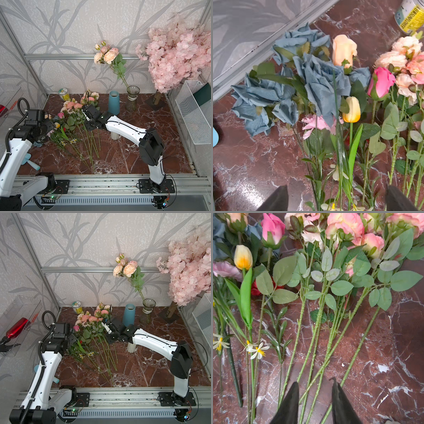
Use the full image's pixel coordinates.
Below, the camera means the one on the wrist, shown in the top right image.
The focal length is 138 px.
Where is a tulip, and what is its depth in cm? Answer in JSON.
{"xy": [350, 109], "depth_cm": 24.2}
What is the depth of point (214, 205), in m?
0.23
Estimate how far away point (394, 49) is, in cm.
35.2
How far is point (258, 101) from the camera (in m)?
0.20
